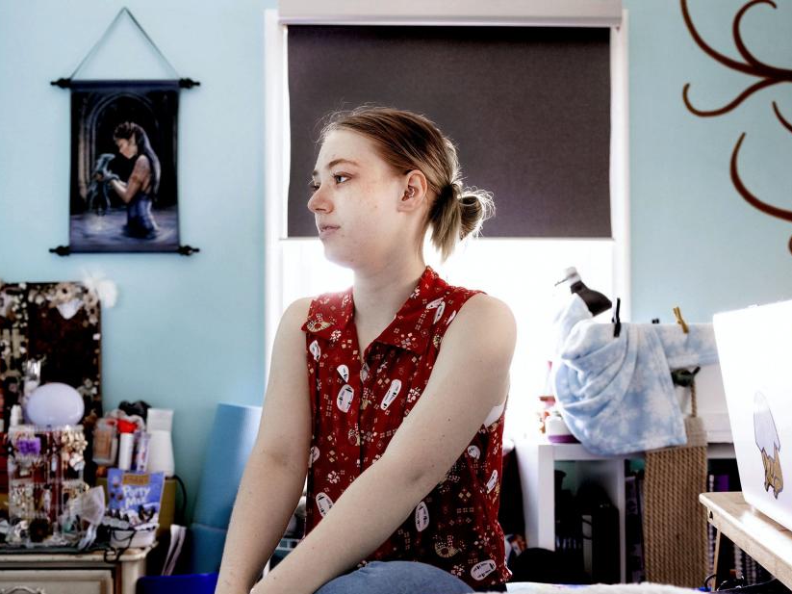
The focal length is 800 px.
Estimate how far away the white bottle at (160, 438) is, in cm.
260.4
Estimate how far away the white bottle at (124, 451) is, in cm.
250.0
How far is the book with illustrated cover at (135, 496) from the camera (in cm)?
234.0
